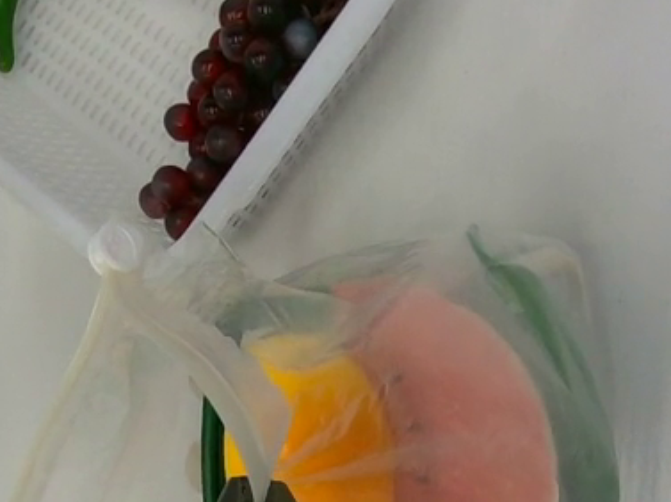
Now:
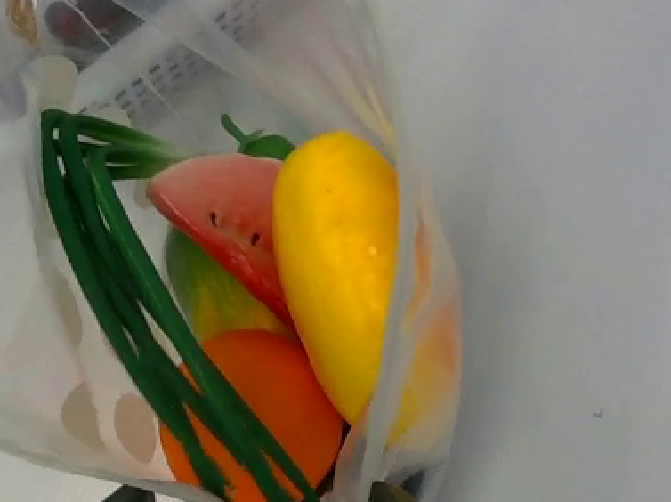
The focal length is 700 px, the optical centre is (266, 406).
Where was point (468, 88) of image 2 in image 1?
[607, 57]
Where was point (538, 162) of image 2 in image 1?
out of view
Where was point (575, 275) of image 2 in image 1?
out of view
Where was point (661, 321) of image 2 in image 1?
out of view
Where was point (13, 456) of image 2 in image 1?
out of view
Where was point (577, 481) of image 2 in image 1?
out of view
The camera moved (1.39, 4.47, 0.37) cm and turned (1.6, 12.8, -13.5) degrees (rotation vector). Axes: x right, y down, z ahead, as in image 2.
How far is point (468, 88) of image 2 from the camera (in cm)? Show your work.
Same point in image 1: (607, 57)
Lens distortion: small
With the camera's turn undone = (607, 57) rotated by (-1.6, -12.8, 13.5) degrees = (489, 173)
Shift in y = 173 - 88 = 85 px
Pixels from centre = 173 - 406 = -233 px
Depth = (focal length * move down - pixels from centre * move ahead) / shift = (700 * 4.47 - (-233) * 0.37) / 85 = (3129 - (-86.21)) / 85 = 3215.21 / 85 = 37.8 cm
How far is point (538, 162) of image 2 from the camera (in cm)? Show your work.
Same point in image 1: out of view, so can't triangulate
Estimated depth ≈ 37.0 cm
